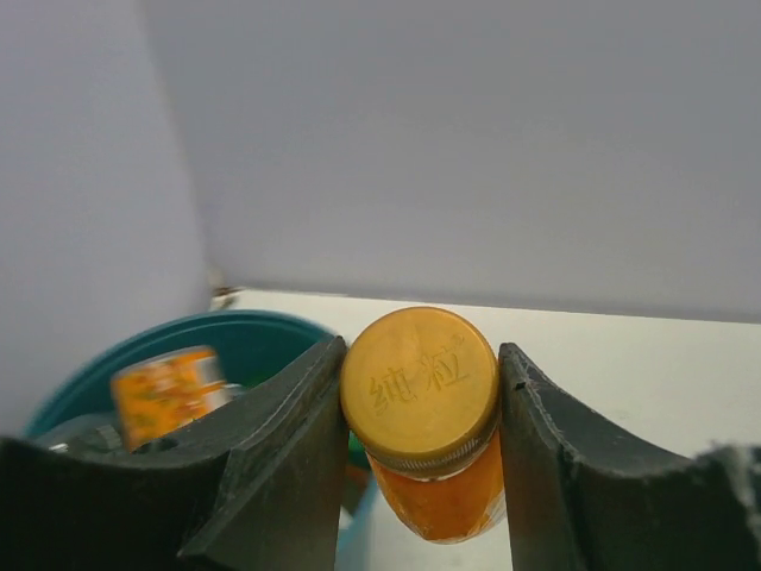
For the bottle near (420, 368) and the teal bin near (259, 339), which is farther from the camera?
The teal bin

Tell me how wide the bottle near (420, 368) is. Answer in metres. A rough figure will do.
0.03 metres

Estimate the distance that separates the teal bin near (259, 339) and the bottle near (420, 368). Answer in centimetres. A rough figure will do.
35 centimetres

